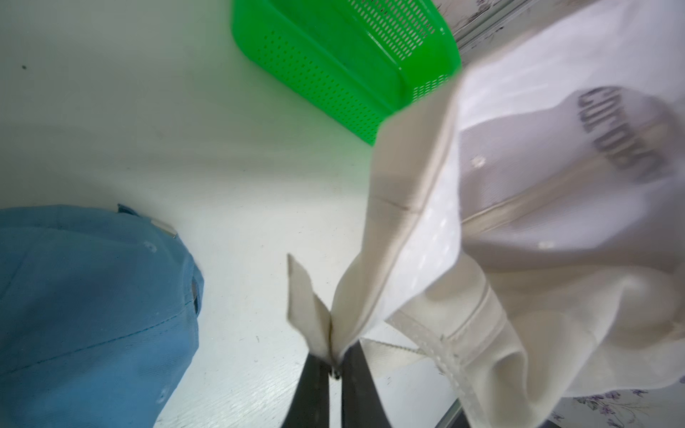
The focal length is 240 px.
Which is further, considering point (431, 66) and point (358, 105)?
point (431, 66)

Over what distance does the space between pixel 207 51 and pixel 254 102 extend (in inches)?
2.55

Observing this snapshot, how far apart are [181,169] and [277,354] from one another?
200 millimetres

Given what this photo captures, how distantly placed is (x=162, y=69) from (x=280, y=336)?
0.910ft

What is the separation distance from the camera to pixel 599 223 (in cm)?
13.3

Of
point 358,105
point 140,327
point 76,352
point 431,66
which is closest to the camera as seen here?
point 76,352

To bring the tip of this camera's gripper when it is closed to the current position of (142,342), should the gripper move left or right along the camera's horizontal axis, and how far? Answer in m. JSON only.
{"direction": "left", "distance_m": 0.101}

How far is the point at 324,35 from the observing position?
1.212 feet

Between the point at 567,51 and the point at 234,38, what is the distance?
31.2cm

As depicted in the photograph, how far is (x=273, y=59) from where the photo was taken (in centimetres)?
26.9

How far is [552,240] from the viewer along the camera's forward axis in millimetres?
146

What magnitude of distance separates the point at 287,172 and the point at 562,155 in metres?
0.248

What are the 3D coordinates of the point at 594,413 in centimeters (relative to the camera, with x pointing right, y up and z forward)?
(60.1, -44.5, 56.3)

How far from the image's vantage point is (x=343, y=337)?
0.080 metres

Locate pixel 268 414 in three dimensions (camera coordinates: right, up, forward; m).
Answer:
(-0.070, -0.191, 0.240)

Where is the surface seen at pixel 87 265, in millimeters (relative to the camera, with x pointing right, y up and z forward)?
(-116, -24, 111)

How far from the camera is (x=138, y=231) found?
0.143 m

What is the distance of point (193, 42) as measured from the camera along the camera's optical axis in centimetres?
25.3

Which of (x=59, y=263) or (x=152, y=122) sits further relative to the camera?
(x=152, y=122)

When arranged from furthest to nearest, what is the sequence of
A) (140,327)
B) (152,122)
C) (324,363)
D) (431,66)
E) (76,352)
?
(431,66) > (152,122) > (140,327) > (76,352) > (324,363)

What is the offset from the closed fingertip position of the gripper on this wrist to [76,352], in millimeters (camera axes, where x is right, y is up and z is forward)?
(-112, -6, 7)

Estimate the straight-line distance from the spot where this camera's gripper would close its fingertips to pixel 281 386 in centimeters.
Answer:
20.7

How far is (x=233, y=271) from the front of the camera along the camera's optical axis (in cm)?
24.1

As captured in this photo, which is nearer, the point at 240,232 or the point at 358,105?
the point at 240,232

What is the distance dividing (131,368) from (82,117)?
0.626ft

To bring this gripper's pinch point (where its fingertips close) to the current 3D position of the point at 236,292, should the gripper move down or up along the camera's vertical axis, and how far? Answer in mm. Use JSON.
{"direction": "down", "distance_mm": 25}

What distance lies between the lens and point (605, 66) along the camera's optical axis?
73 millimetres
